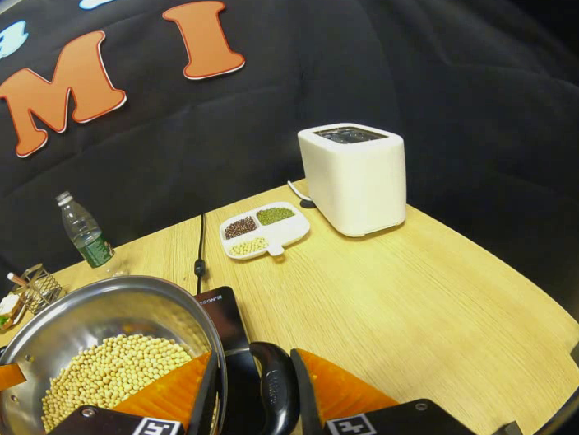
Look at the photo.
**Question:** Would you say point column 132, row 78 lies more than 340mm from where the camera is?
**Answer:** yes

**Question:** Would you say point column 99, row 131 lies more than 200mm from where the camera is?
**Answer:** yes

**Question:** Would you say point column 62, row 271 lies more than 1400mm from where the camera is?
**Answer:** no

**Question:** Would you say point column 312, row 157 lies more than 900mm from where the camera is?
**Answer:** no

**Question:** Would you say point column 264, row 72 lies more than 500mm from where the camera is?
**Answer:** yes

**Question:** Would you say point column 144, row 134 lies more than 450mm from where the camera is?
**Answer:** yes

